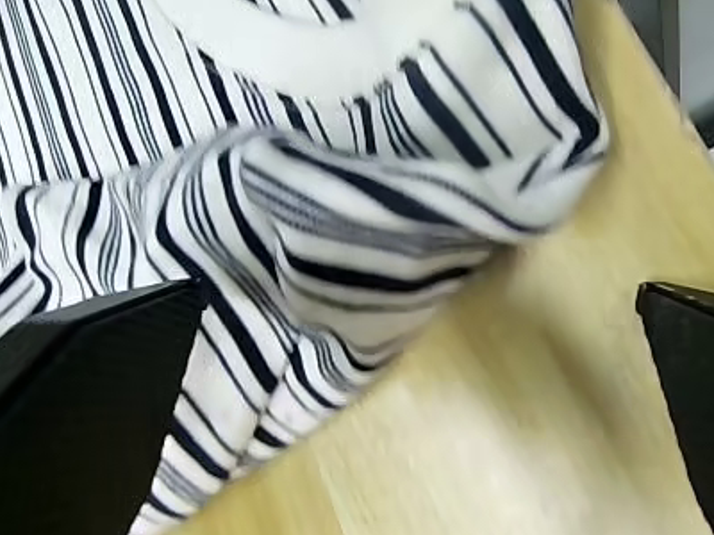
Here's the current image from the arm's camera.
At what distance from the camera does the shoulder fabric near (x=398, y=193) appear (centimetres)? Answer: 8.2 centimetres
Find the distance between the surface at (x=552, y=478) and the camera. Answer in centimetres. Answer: 10.8 centimetres
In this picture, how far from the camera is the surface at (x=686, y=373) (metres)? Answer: 0.078 metres
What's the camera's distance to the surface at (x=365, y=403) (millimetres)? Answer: 130 millimetres
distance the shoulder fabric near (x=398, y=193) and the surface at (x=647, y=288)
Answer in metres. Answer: 0.052 metres
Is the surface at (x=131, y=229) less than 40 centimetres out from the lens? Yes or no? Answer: Yes
